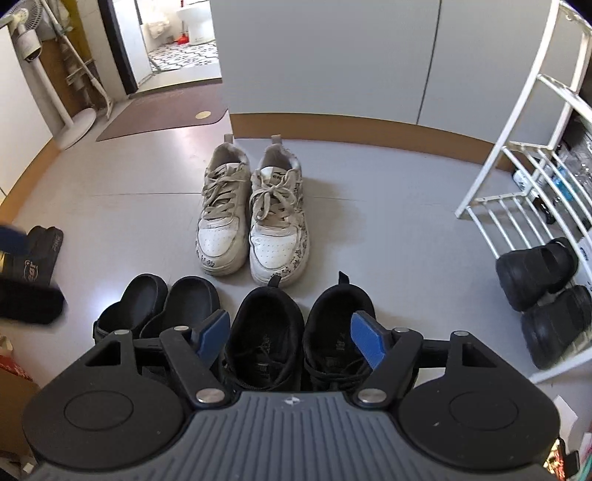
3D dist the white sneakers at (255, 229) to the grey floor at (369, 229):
22.9 centimeters.
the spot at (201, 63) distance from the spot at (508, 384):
183.9 centimeters.
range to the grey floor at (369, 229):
53.9 centimeters.
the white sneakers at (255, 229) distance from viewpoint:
47.2 centimeters.
